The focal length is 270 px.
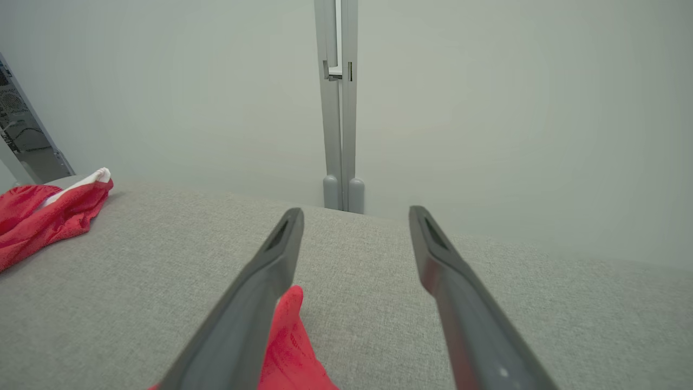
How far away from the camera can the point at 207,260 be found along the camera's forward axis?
0.272 metres

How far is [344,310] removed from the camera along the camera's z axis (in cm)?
22.6

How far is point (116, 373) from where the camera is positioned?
0.600 ft

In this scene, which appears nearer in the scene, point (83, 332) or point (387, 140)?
point (83, 332)

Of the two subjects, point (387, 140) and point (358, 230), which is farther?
point (387, 140)

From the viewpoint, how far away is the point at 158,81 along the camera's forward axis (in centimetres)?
63.6

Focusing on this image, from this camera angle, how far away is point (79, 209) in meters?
0.327

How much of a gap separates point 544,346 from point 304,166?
567 mm

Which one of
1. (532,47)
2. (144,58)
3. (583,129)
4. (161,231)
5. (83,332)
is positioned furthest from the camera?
(144,58)

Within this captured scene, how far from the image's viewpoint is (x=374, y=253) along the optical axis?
0.287m

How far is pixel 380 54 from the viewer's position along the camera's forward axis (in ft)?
1.603

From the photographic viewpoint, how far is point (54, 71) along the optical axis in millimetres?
691

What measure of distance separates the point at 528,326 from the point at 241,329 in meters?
0.244

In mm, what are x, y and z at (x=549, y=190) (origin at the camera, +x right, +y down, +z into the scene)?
(418, -8, 541)

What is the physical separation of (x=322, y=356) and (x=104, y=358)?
0.164 meters

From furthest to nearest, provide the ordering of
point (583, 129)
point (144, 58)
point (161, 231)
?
point (144, 58)
point (583, 129)
point (161, 231)

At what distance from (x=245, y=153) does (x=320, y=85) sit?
278 millimetres

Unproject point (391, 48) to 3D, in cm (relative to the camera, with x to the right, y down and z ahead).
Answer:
(8.2, -26.2, 47.9)

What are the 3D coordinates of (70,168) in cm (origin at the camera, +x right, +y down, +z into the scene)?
(-97.1, -9.0, 90.2)

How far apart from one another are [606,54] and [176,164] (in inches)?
38.81

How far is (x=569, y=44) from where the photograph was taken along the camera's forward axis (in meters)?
0.407

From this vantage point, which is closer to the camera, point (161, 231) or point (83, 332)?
point (83, 332)

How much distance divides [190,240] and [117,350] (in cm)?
12.0
